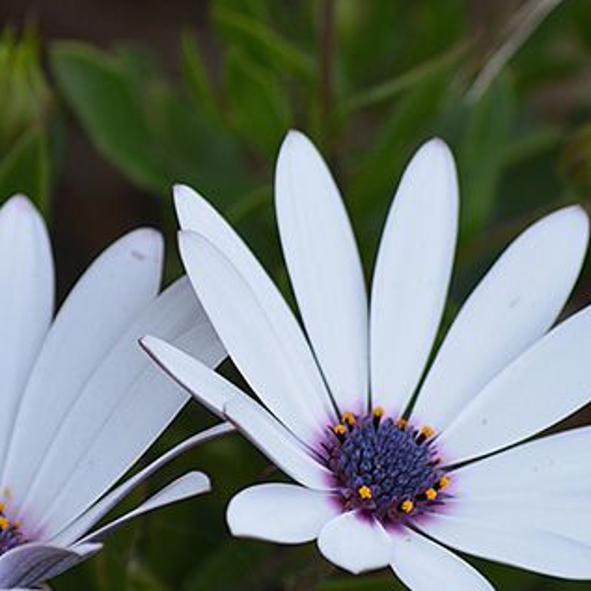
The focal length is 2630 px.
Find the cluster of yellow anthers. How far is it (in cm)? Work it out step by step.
Location: (401, 427)
Edge pixels: (347, 411), (435, 496)
Span in the image = sqrt((435 - 347)**2 + (496 - 411)**2) = 122 px
Physical span ~ 1.2 cm
Distance from the camera = focal length * physical span / span in the image = 2630 * 1.2 / 122 = 25.9 cm
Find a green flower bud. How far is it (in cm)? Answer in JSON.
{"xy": [2, 94], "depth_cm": 29.3}
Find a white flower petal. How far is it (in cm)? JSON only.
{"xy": [2, 338], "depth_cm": 25.4}
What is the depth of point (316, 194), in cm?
25.1
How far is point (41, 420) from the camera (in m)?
0.251
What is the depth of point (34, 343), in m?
0.254
